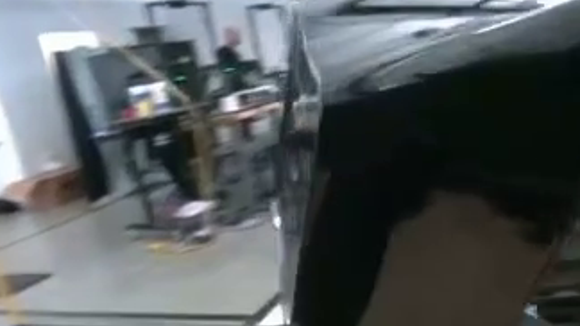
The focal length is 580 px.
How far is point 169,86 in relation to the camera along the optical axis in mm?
4504

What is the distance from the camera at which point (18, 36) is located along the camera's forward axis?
5.245 meters

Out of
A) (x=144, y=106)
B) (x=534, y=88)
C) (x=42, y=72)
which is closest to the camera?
(x=534, y=88)

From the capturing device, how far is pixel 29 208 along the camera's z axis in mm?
5485

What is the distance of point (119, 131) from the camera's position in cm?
443.8

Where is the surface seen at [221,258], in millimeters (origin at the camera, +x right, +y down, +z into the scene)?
(-434, 615, 3707)

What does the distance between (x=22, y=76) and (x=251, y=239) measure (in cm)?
271.7

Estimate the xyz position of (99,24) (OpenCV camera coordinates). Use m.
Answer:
(-1.631, -1.179, 5.329)

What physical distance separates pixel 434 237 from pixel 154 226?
4601 millimetres

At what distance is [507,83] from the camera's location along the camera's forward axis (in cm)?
8.6

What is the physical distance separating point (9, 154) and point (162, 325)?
10.584ft

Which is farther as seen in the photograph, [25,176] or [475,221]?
[25,176]

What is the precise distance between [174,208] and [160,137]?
1.829ft

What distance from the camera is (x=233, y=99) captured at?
16.206 ft

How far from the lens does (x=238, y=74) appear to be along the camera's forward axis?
17.337 ft

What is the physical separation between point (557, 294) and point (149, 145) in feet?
14.239

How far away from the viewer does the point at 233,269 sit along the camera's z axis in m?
3.428

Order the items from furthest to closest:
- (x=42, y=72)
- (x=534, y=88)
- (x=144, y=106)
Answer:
(x=42, y=72) → (x=144, y=106) → (x=534, y=88)

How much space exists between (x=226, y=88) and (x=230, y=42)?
587 millimetres

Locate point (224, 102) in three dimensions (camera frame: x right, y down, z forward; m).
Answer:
(-0.519, -0.474, 4.873)

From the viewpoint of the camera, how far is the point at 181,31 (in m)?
5.289

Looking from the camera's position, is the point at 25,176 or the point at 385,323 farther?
the point at 25,176

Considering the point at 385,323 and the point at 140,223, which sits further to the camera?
the point at 140,223
